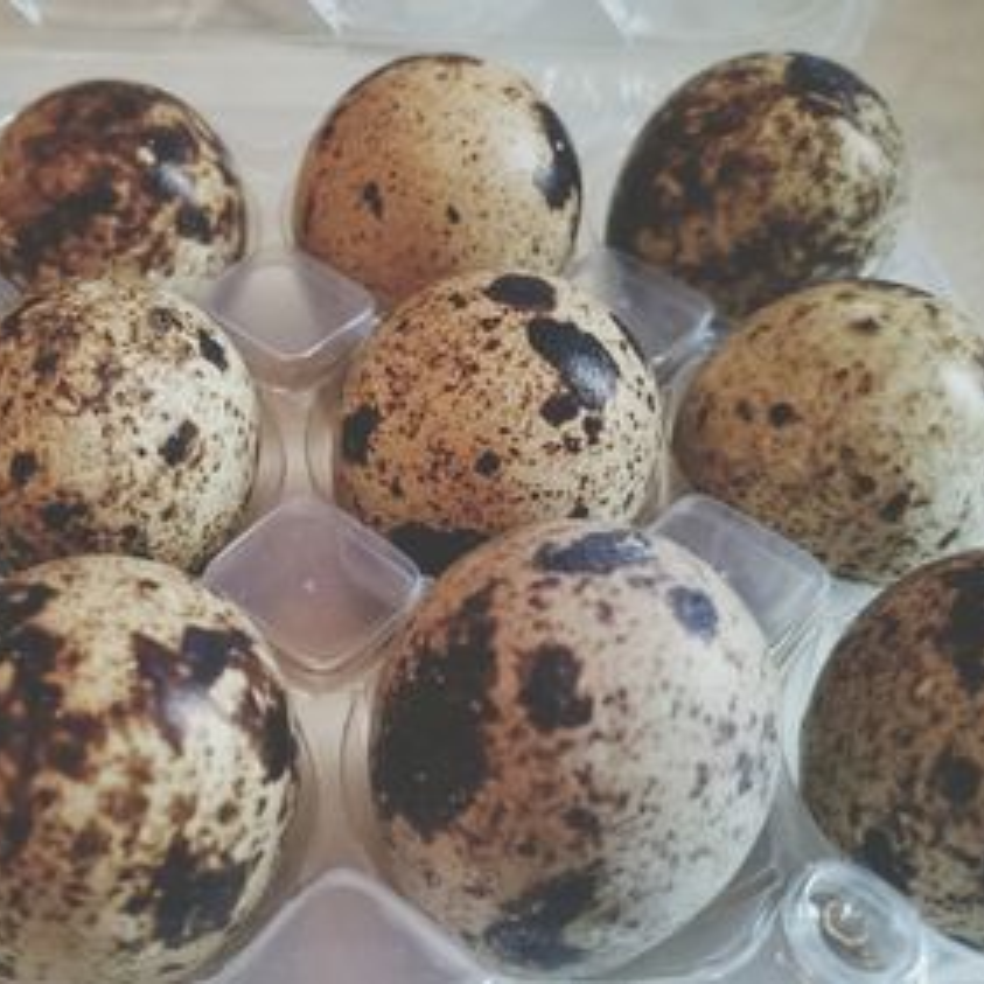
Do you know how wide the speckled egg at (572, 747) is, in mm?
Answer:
25
